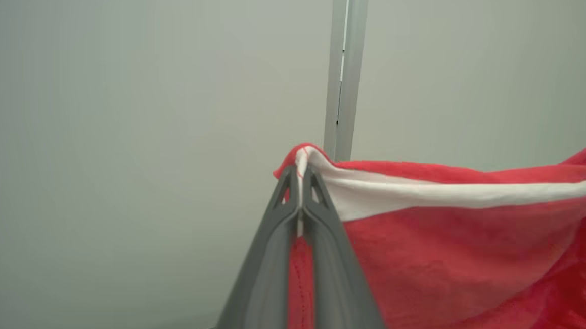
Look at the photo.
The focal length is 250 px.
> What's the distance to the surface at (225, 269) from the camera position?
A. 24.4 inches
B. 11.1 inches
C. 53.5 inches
A.
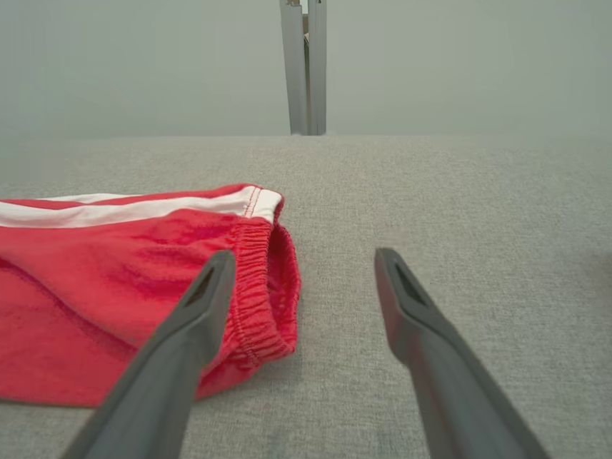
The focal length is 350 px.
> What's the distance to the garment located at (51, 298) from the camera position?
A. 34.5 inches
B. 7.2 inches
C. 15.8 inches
B.
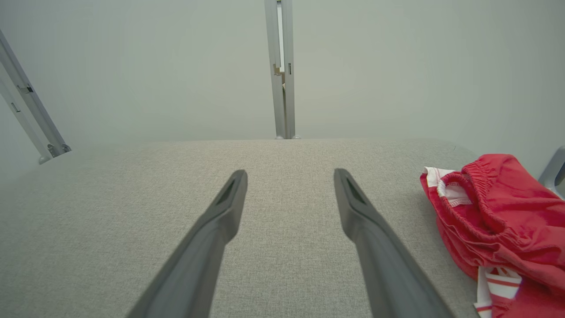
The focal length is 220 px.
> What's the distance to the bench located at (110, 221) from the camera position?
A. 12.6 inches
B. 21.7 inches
A.
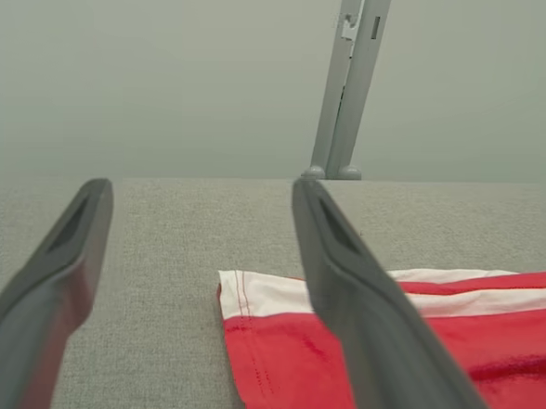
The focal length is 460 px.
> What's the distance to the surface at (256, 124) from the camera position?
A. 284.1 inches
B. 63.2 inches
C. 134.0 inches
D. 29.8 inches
D.
